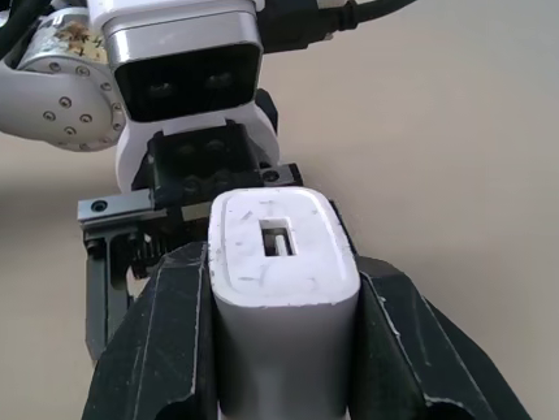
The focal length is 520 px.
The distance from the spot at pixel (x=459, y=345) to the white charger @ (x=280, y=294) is 2.4 centimetres.
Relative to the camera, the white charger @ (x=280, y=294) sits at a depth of 7.2 centimetres.
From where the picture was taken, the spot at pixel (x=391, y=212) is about 27.8 centimetres away.
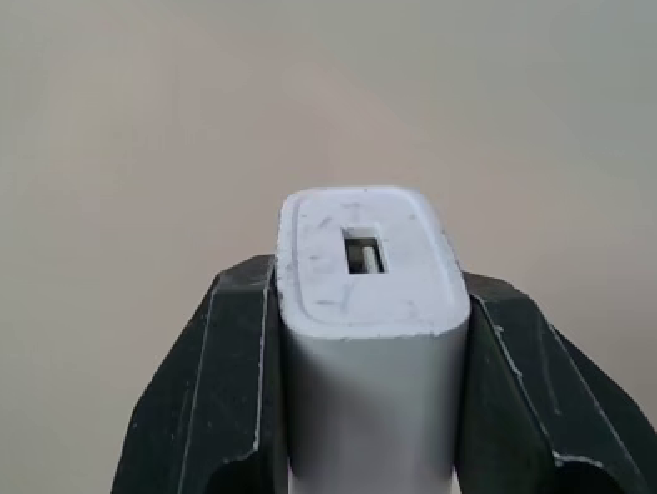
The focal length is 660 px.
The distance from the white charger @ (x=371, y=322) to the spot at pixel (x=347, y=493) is 2.6 centimetres.
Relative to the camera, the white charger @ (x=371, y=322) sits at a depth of 7.4 centimetres.
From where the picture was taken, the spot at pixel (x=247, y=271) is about 8.6 centimetres away.
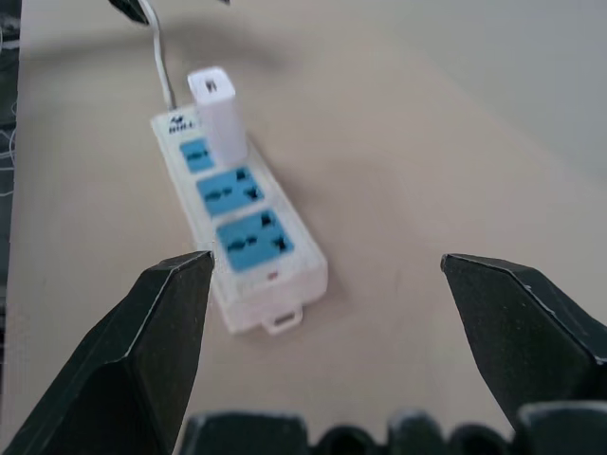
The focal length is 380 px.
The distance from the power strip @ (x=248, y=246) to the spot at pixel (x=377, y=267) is 7.1 centimetres.
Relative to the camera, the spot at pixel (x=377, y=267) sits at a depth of 20.4 centimetres.
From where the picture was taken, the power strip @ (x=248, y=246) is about 18.9 centimetres away.
